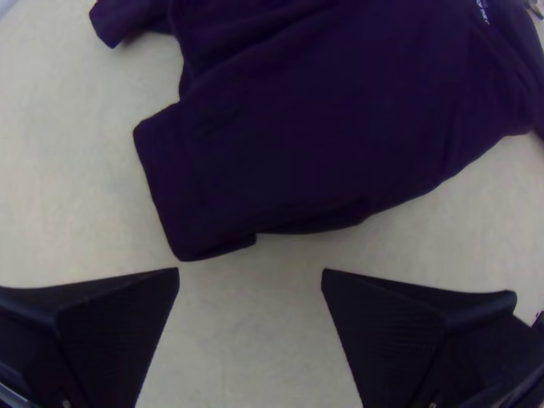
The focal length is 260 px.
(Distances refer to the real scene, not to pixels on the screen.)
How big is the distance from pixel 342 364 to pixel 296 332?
0.045 meters

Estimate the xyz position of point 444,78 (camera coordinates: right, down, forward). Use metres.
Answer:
(0.141, -0.100, 0.157)

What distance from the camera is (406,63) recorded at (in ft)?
0.505

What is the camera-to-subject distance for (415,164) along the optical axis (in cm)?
14.9

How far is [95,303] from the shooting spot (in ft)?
0.163

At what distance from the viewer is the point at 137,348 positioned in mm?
68

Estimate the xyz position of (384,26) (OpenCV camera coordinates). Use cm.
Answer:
(8.9, -13.6, 15.2)

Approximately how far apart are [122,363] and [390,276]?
15.6cm

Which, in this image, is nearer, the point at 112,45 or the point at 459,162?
the point at 112,45

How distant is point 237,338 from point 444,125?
205mm

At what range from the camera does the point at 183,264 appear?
14.7cm

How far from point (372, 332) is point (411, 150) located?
0.401ft

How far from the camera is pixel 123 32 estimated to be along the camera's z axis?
129mm

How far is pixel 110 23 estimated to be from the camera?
0.396ft

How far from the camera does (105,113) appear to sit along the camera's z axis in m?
0.146

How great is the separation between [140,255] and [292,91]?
0.135 metres

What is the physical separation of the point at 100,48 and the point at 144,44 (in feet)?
0.141

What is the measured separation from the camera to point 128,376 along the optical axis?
61mm

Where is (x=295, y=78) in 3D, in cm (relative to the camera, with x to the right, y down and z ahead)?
(1.5, -7.5, 14.4)
